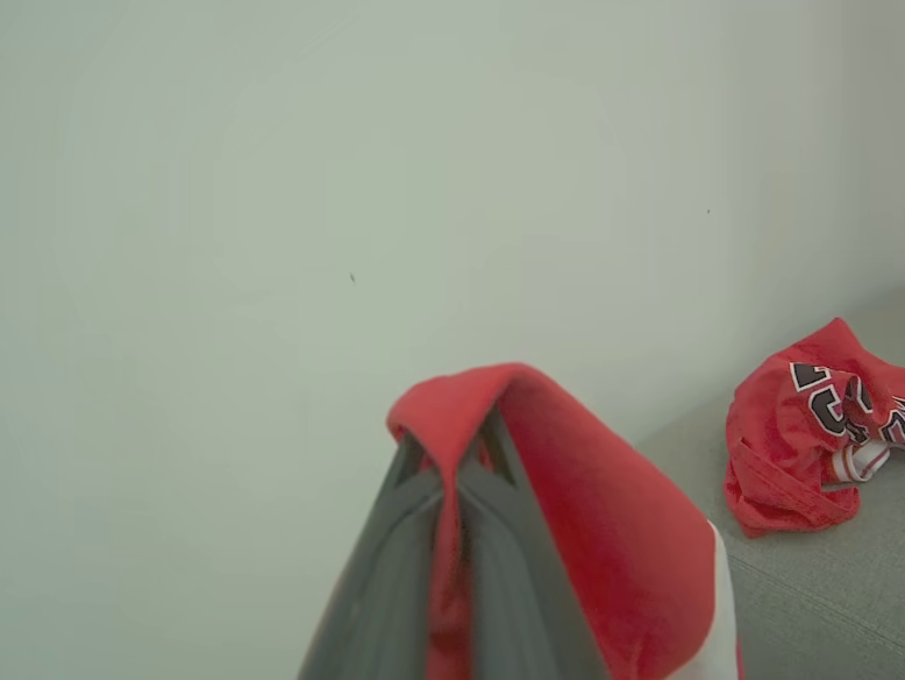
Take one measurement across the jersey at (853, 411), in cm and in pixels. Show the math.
True size ≈ 14.3 cm
Endpoints: (828, 325), (872, 476)
Apparent size = √((872 - 828)² + (476 - 325)²) = 157 px
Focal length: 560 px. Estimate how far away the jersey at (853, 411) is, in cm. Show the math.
Distance from the camera = focal length × true size / apparent size = 560 × 14.3 / 157 = 51.0 cm
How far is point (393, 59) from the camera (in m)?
0.56
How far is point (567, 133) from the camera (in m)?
0.68
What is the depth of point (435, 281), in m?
0.63
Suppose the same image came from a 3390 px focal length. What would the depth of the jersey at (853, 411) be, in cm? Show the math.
Distance from the camera = focal length × true size / apparent size = 3390 × 14.3 / 157 = 308.8 cm
